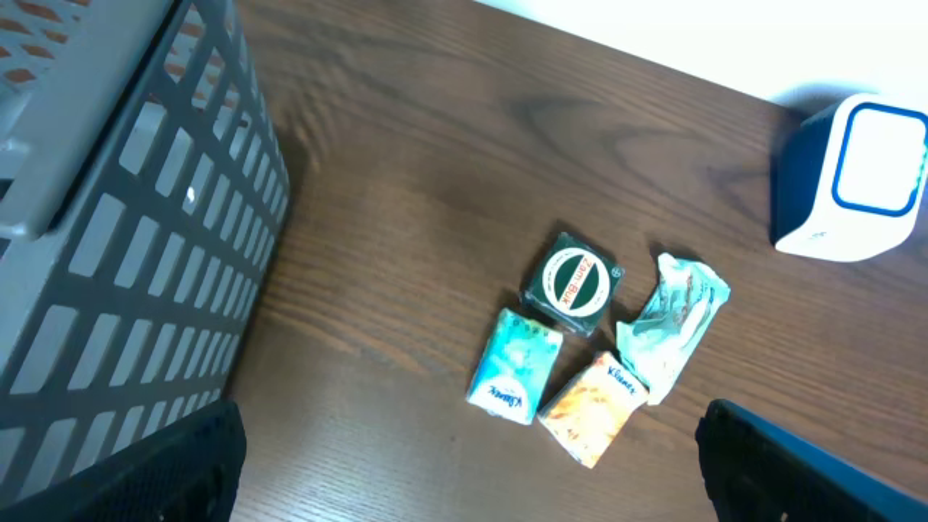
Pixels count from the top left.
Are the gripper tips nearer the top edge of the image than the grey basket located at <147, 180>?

No.

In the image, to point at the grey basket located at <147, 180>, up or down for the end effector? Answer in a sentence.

To face the grey basket located at <147, 180> head-on, the arm should shift in its camera frame up.

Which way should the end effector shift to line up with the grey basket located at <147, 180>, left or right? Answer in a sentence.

The grey basket located at <147, 180> is positioned to the gripper's left.

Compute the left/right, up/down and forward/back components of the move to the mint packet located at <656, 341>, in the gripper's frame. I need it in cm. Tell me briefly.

Go 14.5 cm right, 14.3 cm down and 22.8 cm forward.

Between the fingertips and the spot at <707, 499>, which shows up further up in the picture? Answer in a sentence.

In the picture, the fingertips appear further up.

